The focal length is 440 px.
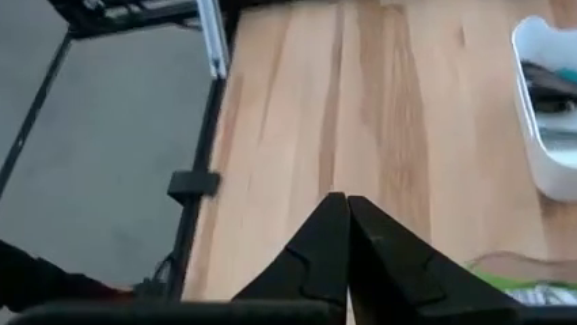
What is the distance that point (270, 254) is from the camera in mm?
419

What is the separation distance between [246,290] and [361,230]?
0.098ft

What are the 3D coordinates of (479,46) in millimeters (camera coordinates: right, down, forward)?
(199, -120, 443)

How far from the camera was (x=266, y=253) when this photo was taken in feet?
1.382

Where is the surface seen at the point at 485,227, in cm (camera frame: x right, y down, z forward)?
(16.5, 5.4, 36.4)

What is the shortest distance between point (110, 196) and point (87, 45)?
0.893 metres

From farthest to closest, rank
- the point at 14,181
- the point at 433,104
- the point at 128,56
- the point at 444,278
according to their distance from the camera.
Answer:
the point at 128,56
the point at 14,181
the point at 433,104
the point at 444,278

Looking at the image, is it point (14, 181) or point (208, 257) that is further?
point (14, 181)

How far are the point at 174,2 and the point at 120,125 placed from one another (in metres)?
1.241

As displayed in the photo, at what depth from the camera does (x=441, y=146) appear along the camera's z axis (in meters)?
0.409

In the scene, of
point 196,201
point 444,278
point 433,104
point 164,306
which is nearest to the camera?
point 164,306

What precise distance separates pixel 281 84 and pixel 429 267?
1.491 ft

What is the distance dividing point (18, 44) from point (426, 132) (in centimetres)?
248.6

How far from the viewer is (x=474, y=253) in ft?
1.175

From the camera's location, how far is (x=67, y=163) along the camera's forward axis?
176.5 centimetres

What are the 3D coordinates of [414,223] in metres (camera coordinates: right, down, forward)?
(0.111, 0.053, 0.386)

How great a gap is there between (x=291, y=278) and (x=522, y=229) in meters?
0.348

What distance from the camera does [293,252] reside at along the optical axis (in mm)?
73

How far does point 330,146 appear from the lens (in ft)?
1.476

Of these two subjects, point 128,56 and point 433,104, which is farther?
point 128,56

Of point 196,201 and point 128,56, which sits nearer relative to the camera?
point 196,201

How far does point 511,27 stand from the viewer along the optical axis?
44.0 centimetres

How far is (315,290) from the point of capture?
0.202ft
